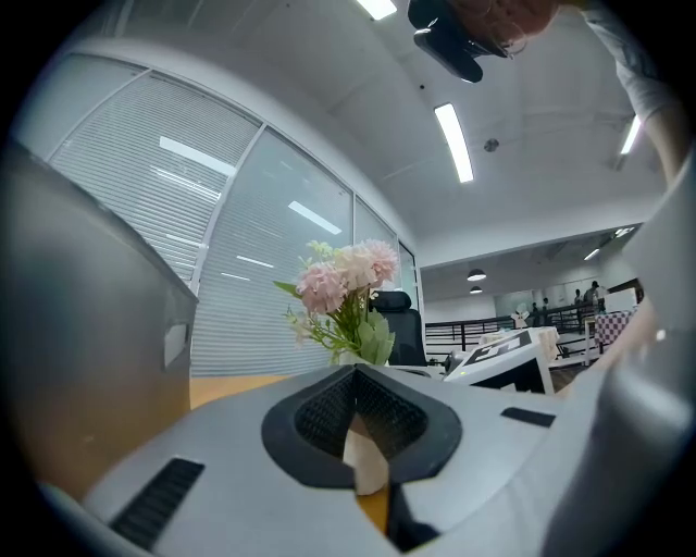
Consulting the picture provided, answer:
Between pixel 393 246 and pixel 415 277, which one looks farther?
pixel 415 277

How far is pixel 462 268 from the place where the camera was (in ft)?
14.741

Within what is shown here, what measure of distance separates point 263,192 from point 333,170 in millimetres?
845

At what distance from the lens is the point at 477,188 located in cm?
255.3

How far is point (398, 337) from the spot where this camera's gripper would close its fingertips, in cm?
105.0

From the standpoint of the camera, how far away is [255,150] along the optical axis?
0.839m

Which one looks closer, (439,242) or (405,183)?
(405,183)

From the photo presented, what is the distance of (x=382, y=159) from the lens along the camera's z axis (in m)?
2.358

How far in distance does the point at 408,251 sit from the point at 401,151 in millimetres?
1731

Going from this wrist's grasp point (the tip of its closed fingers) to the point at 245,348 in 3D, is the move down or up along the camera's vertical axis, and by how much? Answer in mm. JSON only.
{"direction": "down", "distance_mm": 278}

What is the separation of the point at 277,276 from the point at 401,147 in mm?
2716

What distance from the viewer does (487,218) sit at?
2.503 meters

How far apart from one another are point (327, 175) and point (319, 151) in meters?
0.285

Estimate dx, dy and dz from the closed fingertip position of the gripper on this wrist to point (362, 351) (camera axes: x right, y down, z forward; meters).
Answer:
(0.005, 0.021, 0.051)

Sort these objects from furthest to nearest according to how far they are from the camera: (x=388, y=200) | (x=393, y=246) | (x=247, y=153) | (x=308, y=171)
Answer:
(x=388, y=200), (x=393, y=246), (x=308, y=171), (x=247, y=153)

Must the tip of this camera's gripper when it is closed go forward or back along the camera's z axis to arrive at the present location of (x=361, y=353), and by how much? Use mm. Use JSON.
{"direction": "forward", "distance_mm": 51}

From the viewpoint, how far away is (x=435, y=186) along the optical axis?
271.3 centimetres

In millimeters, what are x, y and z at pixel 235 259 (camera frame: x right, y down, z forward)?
(-571, -105, 719)

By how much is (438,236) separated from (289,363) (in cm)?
337.9

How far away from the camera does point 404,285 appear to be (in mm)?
2397

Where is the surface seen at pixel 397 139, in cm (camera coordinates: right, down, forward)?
(72.4, -215.2, 200.4)

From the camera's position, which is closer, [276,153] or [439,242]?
[276,153]

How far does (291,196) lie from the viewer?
104.7 centimetres

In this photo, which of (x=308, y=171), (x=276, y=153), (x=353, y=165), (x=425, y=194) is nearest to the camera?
(x=276, y=153)

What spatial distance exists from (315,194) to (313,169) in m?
0.273

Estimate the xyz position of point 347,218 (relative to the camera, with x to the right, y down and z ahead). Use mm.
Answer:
(-25, -600, 1520)

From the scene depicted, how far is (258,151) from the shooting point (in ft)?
2.815
